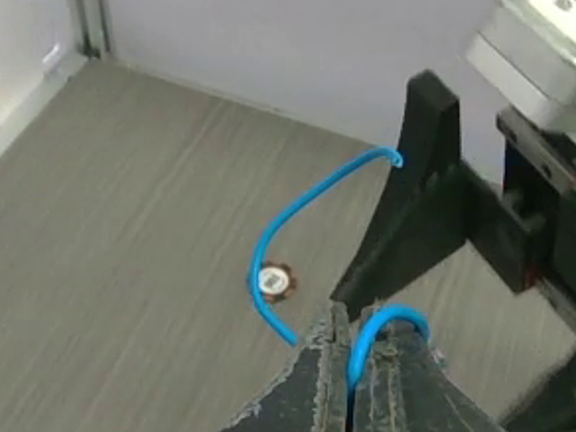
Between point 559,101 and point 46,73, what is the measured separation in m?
0.717

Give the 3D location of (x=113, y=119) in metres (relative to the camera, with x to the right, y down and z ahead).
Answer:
(-0.163, -0.092, 0.834)

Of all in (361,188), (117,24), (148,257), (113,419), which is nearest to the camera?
(113,419)

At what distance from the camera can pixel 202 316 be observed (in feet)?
2.266

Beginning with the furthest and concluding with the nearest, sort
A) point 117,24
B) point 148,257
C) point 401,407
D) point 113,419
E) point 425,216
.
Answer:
point 117,24 → point 148,257 → point 113,419 → point 425,216 → point 401,407

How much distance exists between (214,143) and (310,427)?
0.738 m

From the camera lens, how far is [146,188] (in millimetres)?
777

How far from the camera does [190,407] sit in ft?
2.095

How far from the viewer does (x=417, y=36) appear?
77.1 centimetres

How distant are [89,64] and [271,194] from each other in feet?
0.848

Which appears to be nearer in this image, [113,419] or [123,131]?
[113,419]

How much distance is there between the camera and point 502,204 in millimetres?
335

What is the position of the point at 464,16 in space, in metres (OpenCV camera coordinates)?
(0.156, -0.175, 0.737)

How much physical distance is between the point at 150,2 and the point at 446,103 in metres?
0.618

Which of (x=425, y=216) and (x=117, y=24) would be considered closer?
(x=425, y=216)

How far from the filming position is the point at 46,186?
77.6 centimetres

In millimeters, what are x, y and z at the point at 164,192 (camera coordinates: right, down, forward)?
(-107, -21, 776)

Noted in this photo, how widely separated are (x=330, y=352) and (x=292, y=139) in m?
0.716

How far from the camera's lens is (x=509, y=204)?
333 mm

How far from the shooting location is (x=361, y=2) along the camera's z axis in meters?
0.772

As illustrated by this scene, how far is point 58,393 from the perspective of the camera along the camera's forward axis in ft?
2.110

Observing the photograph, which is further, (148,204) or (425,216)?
(148,204)

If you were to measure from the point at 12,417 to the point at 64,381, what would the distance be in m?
0.042
